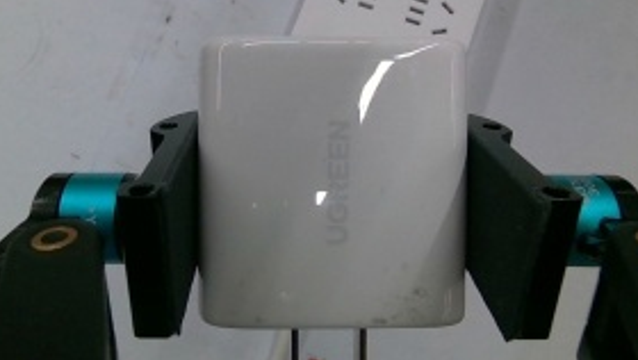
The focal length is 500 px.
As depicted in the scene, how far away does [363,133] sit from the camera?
93 mm

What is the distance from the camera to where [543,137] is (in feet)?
0.904

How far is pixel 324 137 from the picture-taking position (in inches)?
3.63

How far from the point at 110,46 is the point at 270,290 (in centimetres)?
23.3

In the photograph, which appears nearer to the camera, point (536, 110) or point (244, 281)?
point (244, 281)

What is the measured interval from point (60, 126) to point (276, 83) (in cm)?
22.4

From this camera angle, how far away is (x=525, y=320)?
8.2cm

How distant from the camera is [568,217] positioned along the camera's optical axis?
7.5cm

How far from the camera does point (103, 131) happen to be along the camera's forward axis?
0.268m

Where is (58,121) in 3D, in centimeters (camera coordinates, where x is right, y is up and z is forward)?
(-14.8, 3.3, 26.7)

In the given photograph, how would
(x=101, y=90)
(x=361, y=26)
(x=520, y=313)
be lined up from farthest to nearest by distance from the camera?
(x=101, y=90) → (x=361, y=26) → (x=520, y=313)

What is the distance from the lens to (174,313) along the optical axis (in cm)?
8.2

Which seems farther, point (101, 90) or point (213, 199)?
point (101, 90)

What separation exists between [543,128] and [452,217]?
0.207 meters

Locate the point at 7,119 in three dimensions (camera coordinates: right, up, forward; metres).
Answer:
(-0.178, 0.034, 0.267)

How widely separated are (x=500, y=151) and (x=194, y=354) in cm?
21.2

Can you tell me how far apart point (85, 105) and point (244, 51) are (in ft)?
0.704

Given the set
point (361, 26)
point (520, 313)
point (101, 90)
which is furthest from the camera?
point (101, 90)

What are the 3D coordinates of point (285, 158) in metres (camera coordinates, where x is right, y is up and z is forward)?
(-0.006, 0.004, 0.092)

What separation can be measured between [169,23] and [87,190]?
0.718ft

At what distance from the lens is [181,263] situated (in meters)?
0.084

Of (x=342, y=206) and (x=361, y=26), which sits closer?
(x=342, y=206)

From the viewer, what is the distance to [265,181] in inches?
3.64
